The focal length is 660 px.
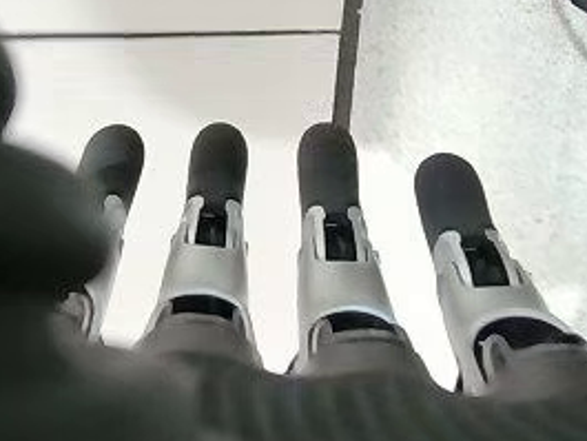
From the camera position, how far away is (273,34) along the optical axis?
0.398 m

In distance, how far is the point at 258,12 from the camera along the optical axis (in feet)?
1.229

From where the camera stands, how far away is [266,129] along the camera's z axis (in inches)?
16.27

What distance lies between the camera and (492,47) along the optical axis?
52.0cm

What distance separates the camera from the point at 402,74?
21.71 inches

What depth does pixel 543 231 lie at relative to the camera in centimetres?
54.0

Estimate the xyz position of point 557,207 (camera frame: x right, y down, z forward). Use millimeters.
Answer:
(199, -13, 533)

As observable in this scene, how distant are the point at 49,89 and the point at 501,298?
0.209 meters

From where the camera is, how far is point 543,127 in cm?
52.2

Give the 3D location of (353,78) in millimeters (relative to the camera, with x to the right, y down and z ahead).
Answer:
(51, -123, 565)

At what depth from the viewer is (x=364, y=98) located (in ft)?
1.871

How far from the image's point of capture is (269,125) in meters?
0.415

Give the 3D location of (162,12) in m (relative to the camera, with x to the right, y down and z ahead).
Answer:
(-0.063, -0.101, 0.303)
